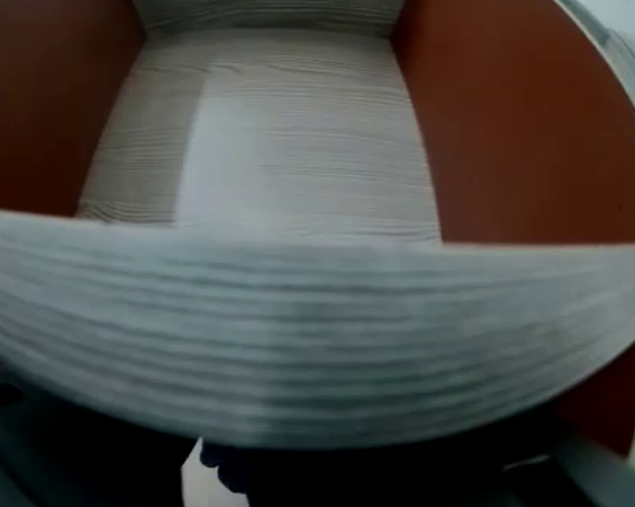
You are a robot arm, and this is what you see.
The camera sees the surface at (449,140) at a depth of 14.9 centimetres.
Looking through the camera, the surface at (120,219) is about 12.7 centimetres away.
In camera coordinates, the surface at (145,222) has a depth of 13.0 centimetres.
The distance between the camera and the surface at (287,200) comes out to 14.9 centimetres.
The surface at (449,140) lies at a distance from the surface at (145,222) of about 21.5 centimetres.
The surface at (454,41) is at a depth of 11.9 centimetres.
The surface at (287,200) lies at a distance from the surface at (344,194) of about 3.8 centimetres.
